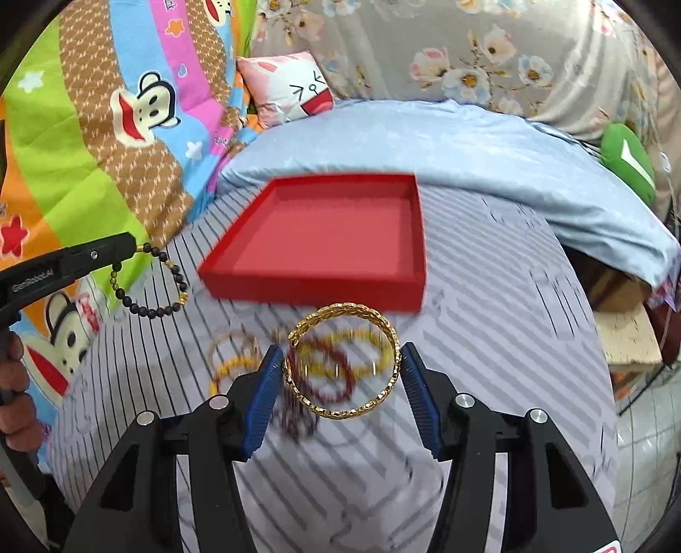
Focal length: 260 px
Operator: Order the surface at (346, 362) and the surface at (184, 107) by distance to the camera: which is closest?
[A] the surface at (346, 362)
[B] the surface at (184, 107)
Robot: [A] the surface at (346, 362)
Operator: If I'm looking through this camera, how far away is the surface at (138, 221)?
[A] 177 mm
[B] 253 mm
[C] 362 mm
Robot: [C] 362 mm
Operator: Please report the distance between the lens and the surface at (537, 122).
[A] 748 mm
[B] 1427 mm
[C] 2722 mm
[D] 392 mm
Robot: [A] 748 mm
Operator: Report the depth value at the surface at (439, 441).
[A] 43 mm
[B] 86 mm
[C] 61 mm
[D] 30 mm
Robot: [C] 61 mm
